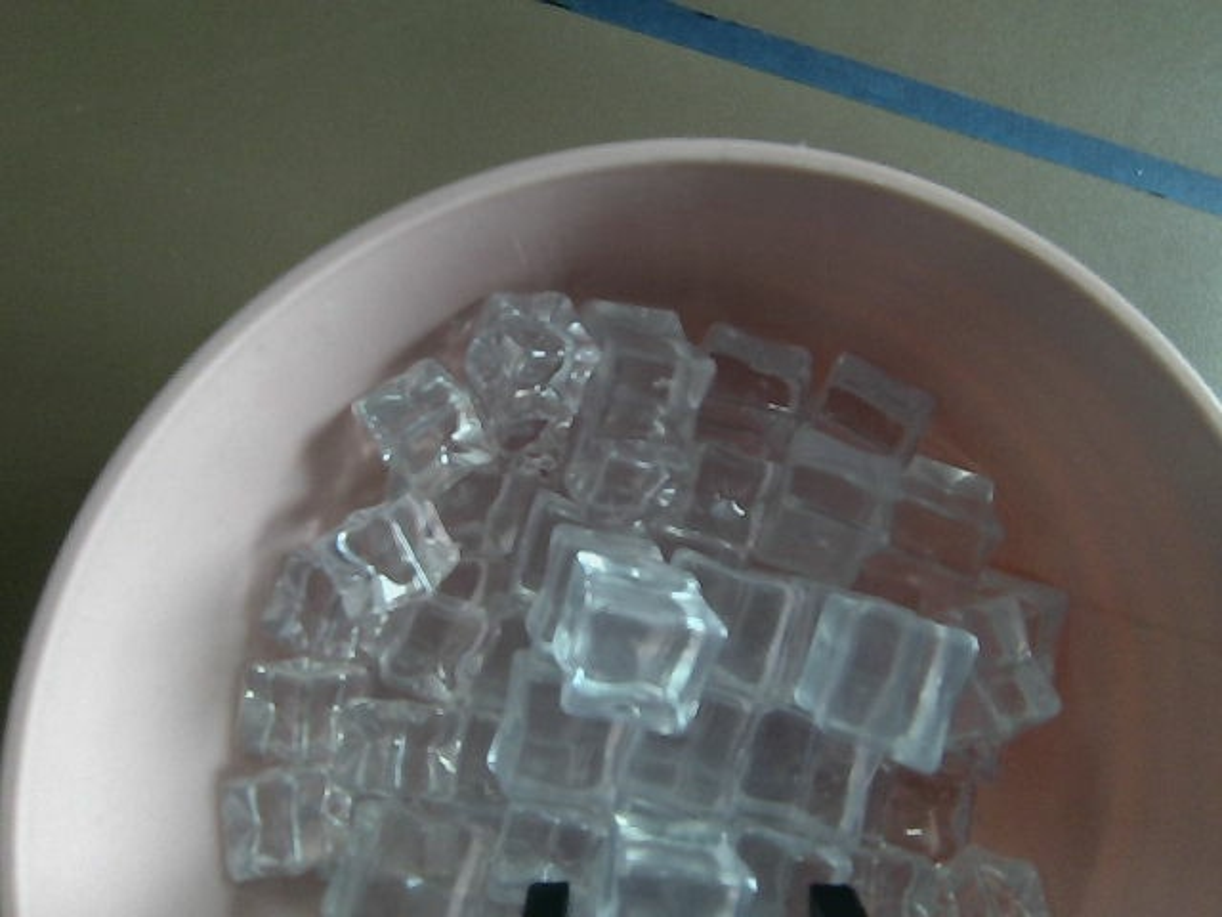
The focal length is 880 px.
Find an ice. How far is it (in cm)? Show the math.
Location: (884, 673)
Edge pixels: (808, 653), (954, 704)
Apparent span = √((954 - 808)² + (704 - 653)²) = 155 px
True span ≈ 2.7 cm
Depth = focal length × true span / apparent span = 880 × 2.7 / 155 = 15.3 cm
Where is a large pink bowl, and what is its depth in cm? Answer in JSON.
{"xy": [829, 253], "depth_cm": 15.4}
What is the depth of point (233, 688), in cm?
17.4
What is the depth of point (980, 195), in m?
0.234
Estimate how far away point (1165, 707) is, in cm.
16.5
